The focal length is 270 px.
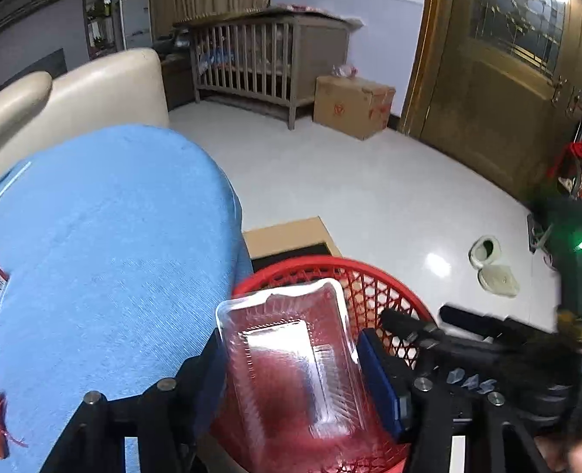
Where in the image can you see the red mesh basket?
[379,289]

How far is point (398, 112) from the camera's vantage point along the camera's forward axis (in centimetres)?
183.2

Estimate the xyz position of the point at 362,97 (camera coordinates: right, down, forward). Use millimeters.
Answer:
(468, -937, 1550)

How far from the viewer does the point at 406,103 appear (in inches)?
68.50

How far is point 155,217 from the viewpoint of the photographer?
0.26m

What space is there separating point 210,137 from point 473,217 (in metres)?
1.79

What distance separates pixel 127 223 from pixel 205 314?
0.506 feet

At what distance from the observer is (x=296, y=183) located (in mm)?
1353

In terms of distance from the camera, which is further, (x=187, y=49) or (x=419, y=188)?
(x=187, y=49)

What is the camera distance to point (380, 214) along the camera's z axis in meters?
1.21

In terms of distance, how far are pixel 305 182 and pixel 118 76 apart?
39.84 inches

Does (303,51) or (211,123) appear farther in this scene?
(211,123)

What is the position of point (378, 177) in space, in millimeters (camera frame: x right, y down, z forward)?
(499, -350, 1440)

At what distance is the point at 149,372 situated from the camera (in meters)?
0.15

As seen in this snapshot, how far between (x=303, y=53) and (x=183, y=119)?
1.18 m

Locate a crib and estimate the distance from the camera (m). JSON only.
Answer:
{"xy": [267, 57], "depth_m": 1.555}

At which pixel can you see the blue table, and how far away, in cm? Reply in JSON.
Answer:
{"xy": [99, 245], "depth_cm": 23.3}

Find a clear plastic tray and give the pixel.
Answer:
(288,357)

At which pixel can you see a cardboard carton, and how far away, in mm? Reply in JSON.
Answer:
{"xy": [353, 103], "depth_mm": 1616}

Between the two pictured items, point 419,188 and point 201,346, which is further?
point 419,188

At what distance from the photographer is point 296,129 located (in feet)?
5.96

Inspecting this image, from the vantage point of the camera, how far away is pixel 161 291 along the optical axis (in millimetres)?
201

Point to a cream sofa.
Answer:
(56, 99)
